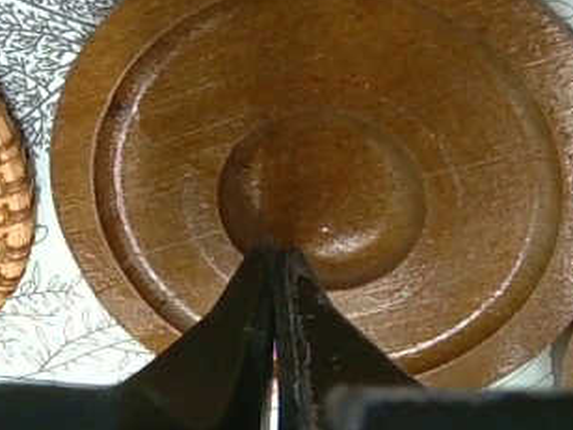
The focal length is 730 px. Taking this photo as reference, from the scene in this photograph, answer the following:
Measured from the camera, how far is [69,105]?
0.443 feet

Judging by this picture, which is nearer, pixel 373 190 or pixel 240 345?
pixel 240 345

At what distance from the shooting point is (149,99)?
13.5cm

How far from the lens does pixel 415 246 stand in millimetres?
145

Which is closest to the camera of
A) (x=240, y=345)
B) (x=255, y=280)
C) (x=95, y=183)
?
(x=240, y=345)

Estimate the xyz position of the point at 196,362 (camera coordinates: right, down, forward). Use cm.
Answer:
(-1.1, 1.7, 8.8)

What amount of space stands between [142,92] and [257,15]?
0.03 m

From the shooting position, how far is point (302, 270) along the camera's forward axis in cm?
12.7

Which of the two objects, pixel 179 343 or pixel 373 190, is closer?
pixel 179 343

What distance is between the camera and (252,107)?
0.14 m

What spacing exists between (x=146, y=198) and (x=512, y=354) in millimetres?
82

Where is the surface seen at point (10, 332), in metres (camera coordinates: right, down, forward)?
(-0.070, 0.029, 0.184)

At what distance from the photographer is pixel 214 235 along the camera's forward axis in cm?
14.9

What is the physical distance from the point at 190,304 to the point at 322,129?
1.99 inches

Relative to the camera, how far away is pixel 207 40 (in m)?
0.13

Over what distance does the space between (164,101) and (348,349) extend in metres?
0.07

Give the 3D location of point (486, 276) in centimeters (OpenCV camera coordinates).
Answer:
(3.9, 1.2, 14.5)

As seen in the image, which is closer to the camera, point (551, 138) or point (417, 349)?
point (551, 138)

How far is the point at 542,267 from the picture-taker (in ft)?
0.47

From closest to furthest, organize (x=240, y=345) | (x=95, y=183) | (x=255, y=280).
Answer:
(x=240, y=345)
(x=255, y=280)
(x=95, y=183)

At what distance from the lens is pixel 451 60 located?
0.407ft

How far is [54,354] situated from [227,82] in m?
0.09
